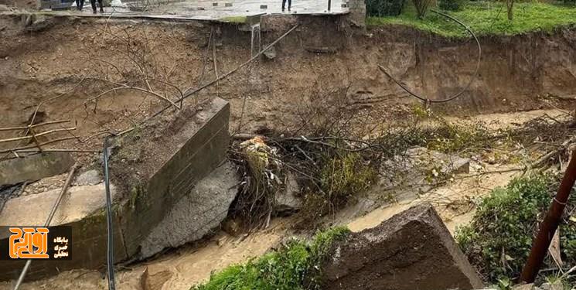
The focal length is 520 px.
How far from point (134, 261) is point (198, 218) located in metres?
1.06

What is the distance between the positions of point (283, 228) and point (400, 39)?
5.53 meters

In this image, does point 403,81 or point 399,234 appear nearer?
point 399,234

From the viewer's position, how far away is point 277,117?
1036cm

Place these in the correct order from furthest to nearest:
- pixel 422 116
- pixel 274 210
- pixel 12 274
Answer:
pixel 422 116
pixel 274 210
pixel 12 274

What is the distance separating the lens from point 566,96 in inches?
470

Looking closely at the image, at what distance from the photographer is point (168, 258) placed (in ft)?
24.0

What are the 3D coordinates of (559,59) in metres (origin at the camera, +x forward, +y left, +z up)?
(11.86, -6.21, 1.94)

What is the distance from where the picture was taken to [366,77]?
36.2 ft

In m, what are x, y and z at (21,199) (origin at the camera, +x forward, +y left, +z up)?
(6.43, 3.31, -0.67)

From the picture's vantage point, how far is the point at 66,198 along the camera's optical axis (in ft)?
21.1

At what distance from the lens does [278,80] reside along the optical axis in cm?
1059

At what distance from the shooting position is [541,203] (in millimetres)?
5027

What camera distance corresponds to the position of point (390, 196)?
7.53 meters

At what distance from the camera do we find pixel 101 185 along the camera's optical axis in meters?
6.65

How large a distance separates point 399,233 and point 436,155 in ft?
13.9

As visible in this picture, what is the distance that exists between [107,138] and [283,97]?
4.82 meters

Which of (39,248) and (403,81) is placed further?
(403,81)

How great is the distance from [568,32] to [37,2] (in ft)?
38.4

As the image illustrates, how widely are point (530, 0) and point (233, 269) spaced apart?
41.7 ft

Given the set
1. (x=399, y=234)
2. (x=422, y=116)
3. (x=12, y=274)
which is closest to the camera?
(x=399, y=234)

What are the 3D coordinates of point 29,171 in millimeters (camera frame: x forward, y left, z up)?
(6863, 3418, -348)

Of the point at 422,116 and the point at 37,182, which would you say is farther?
the point at 422,116
